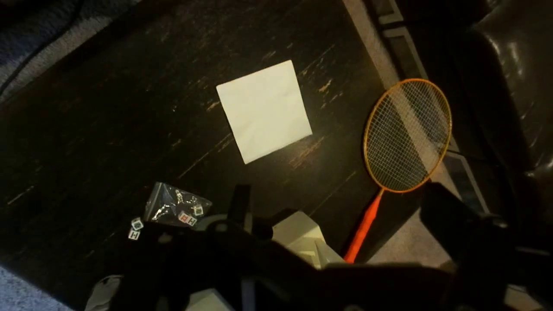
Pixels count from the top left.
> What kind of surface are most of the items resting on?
A dark, scuffed tabletop
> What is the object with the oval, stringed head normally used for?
It is used for hitting a shuttlecock or ball in a game.
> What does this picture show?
A dimly lit view from above of a worn, dark table with a white square sheet, an orange racket at its edge, and a small clear bag with little white cube-like pieces, with dark gripper parts at the bottom.
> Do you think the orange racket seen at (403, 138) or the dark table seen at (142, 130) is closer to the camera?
The dark table.
